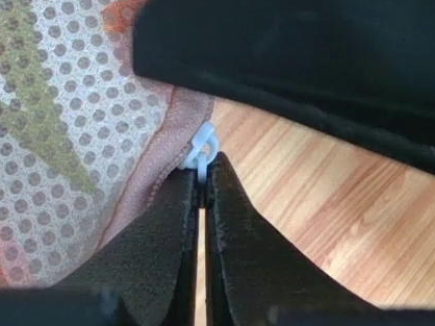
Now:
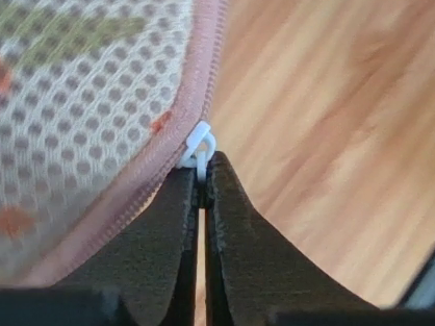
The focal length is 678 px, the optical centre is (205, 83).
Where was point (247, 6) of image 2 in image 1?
hidden
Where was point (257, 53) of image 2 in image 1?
[261, 136]
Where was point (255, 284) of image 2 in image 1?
on the gripper
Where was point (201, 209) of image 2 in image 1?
on the gripper
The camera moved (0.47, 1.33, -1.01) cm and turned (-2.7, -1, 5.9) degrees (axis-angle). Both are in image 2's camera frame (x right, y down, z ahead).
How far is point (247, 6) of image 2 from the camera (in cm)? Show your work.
In image 1: hidden, so can't triangulate
Depth by eye: about 20.4 cm
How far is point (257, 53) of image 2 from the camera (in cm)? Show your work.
In image 1: (261, 136)
Lens distortion: small
Corrected for the turn = (261, 136) rotated by (2.7, 1, -5.9) degrees = (276, 97)
Parallax in y = 97 - 53 = 44 px
Pixels from centre = 97 - 83 = 14 px
Depth = (focal length * move down - pixels from centre * move ahead) / parallax = (678 * 1.33 - 14 * (-1.01)) / 44 = (901.74 - (-14.14)) / 44 = 915.88 / 44 = 20.8 cm
